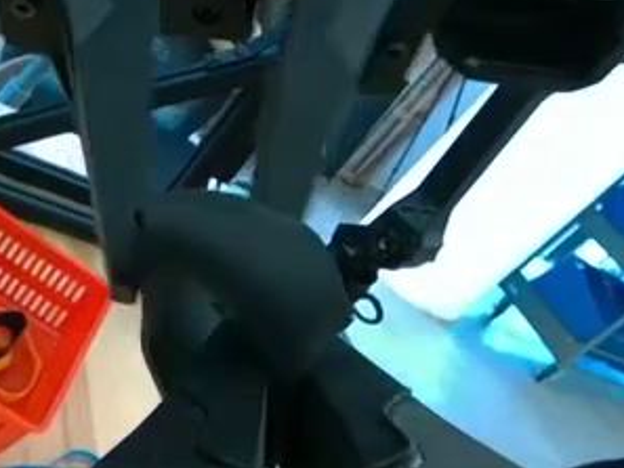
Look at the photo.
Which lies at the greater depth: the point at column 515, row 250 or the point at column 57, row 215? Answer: The point at column 515, row 250 is the more distant one.
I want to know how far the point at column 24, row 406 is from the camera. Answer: Somewhere near 0.396 meters.
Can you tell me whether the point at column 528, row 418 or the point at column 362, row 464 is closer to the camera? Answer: Should be the point at column 362, row 464.
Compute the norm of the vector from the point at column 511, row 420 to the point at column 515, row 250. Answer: 0.711 meters or so.
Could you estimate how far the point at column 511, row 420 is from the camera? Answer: 3.019 meters or so.
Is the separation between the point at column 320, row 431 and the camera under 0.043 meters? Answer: no
